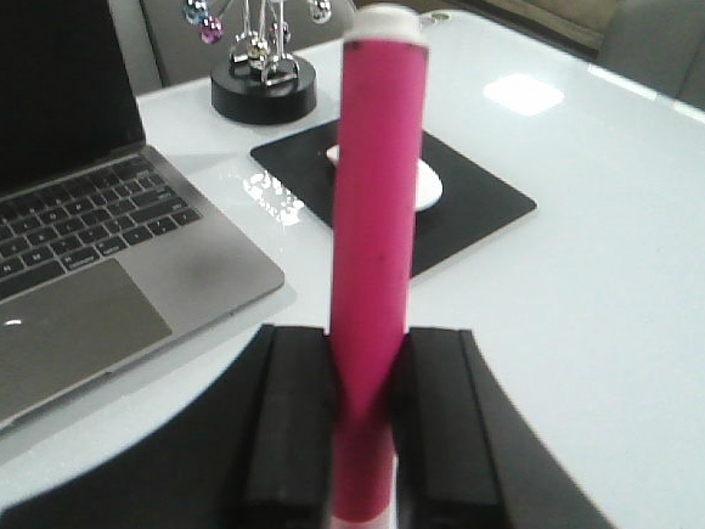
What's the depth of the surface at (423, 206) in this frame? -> approx. 46.7 cm
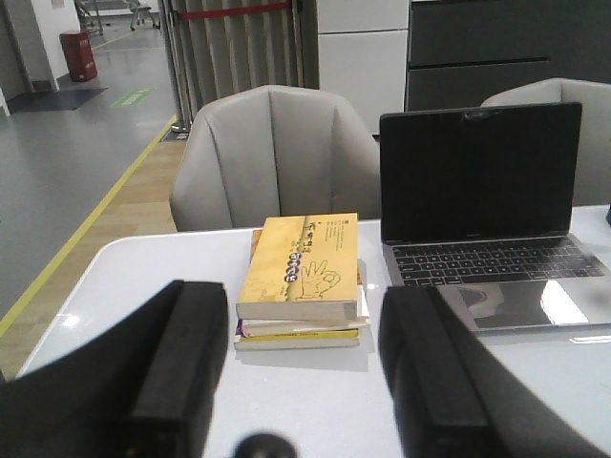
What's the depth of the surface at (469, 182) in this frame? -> approx. 72.8 cm
